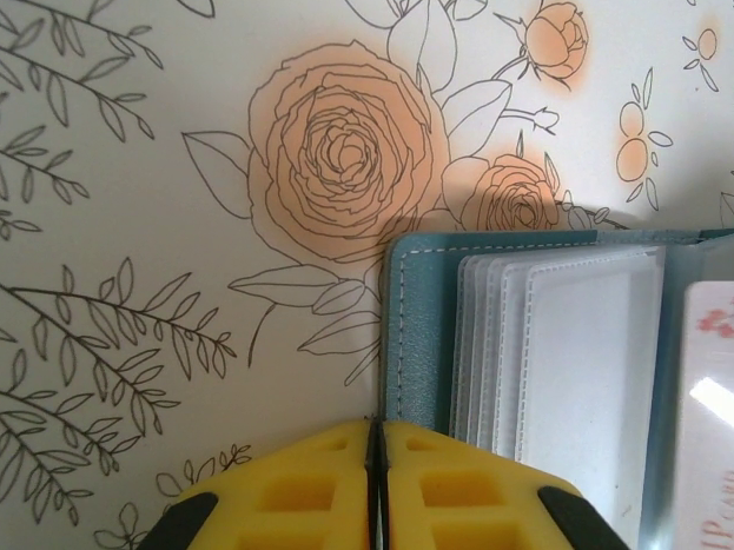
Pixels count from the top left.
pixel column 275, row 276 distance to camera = 8.0 cm.
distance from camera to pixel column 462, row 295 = 9.2 cm.
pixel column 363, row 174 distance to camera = 8.5 cm.
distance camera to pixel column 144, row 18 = 6.6 cm.
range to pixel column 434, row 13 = 8.6 cm.
